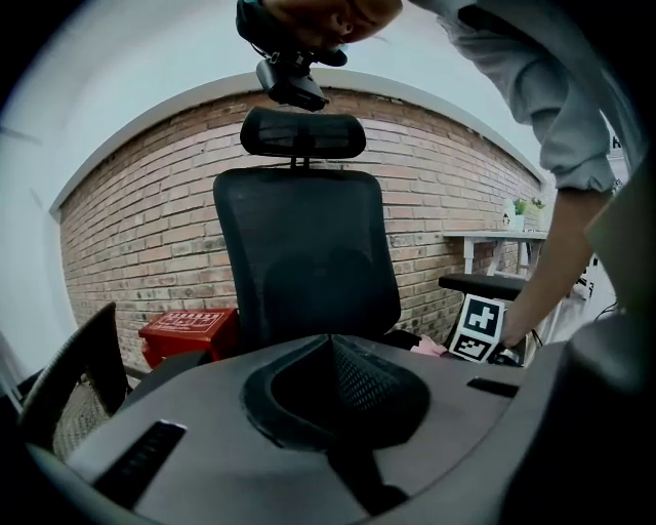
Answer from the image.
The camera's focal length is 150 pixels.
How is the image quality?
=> The scene is brightly lit but slightly soft, with strong fisheye distortion and dark corners.
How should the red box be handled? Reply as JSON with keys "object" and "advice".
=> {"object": "red box", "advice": "Move the nearby chairs clear first, then lift it with a firm, level grip on both sides."}
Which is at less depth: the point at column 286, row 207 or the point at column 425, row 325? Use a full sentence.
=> Depth-wise, of the point at column 286, row 207 and the point at column 425, row 325, the nearer is the point at column 286, row 207.
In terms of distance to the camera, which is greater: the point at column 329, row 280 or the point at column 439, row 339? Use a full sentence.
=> Of the pair the point at column 329, row 280 and the point at column 439, row 339, the one farther out is the point at column 439, row 339.
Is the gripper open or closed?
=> Can't tell; no jaws are clearly visible.
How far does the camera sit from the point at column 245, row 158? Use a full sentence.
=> The point at column 245, row 158 sits 20.0 in from the camera.
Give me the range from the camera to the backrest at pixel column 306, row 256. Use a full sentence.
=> The backrest at pixel column 306, row 256 is at a depth of 16.0 in.
